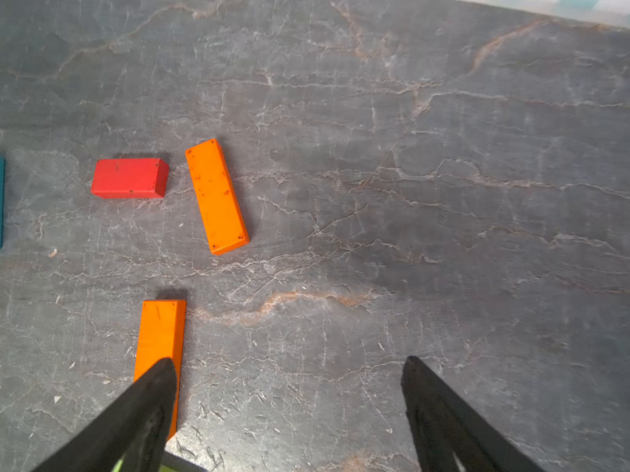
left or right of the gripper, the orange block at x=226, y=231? left
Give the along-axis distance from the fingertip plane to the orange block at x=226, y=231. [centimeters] 12.5
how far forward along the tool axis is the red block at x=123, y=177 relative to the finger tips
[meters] 0.165
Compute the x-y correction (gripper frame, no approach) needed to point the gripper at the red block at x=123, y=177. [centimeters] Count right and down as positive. [-14.9, -2.1]
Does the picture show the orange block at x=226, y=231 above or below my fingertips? above
